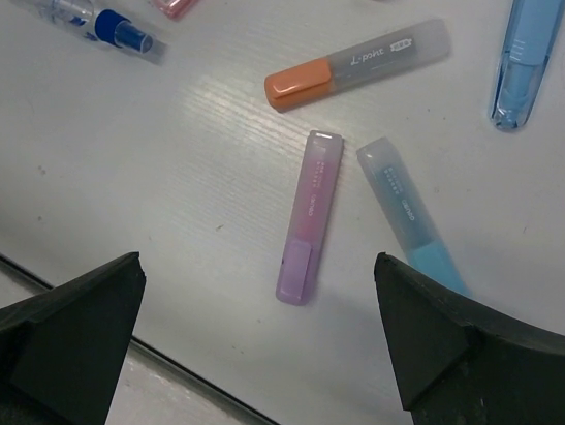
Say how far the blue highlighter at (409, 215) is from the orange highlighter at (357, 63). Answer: approximately 0.101 metres
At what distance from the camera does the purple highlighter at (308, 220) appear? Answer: approximately 0.269 metres
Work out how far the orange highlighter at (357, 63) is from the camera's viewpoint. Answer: approximately 0.257 metres
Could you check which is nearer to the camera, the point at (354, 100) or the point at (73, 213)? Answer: the point at (354, 100)
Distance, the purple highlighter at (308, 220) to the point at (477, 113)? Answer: approximately 0.126 metres
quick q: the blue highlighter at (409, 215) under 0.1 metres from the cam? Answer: no
